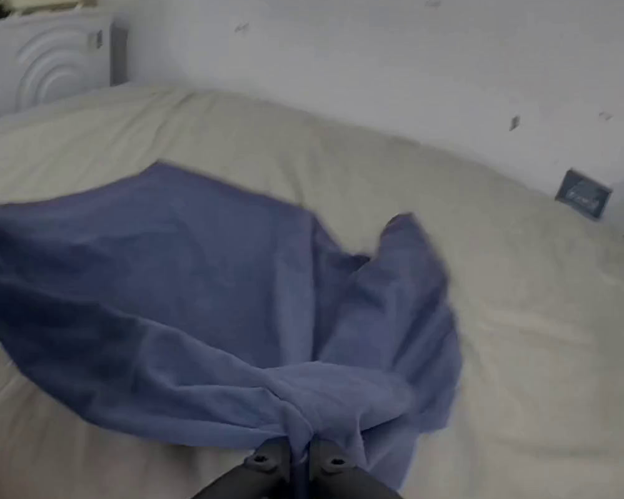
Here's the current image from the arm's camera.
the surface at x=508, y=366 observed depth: 13.2 in
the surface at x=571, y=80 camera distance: 32.3 in
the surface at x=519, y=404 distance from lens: 11.7 in
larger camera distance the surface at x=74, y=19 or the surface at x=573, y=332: the surface at x=74, y=19
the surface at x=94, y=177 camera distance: 20.2 in
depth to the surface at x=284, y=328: 11.5 in
